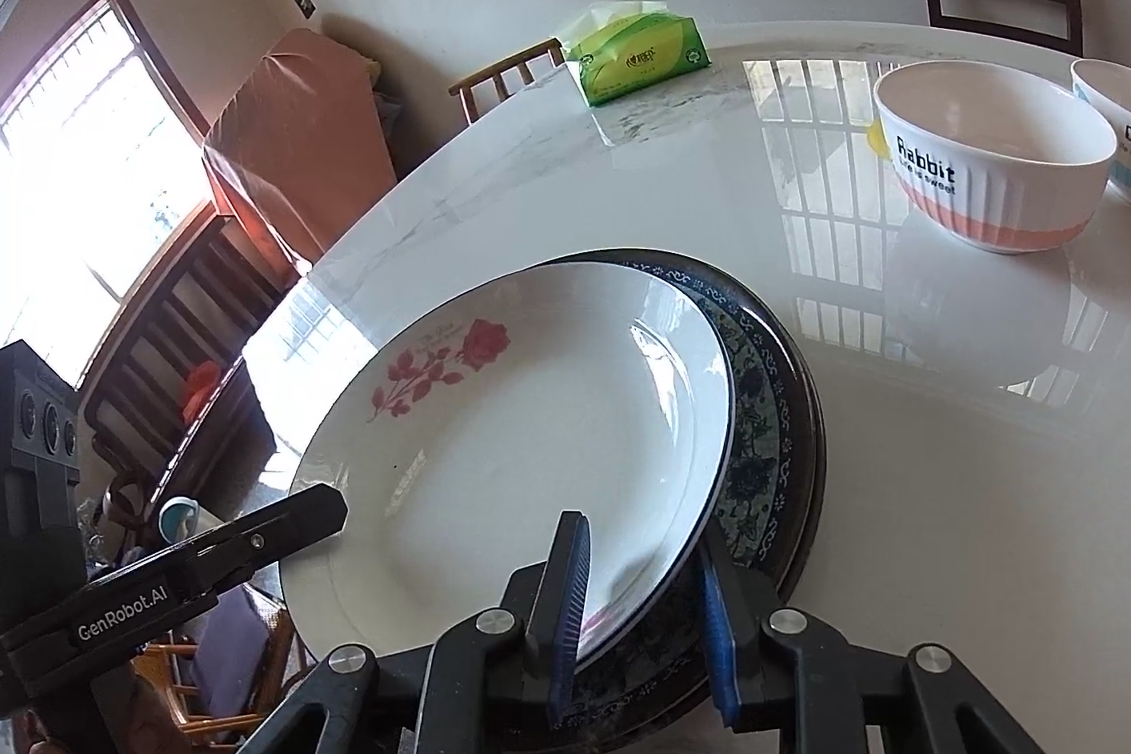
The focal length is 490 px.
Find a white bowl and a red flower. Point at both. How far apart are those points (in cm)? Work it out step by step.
White bowl: at (989, 170), depth: about 12.4 cm
Red flower: at (487, 340), depth: about 20.2 cm
Gap across the image: about 19.3 cm
Depth gap = 20.2 - 12.4 = 7.8 cm
Total distance = sqrt(gap across the image^2 + depth gap^2) = sqrt(19.3^2 + 7.8^2) = 20.8 cm
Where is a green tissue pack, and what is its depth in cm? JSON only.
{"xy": [629, 44], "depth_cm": 38.8}
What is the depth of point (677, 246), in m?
0.243
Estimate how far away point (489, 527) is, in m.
0.163
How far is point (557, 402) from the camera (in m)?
0.183
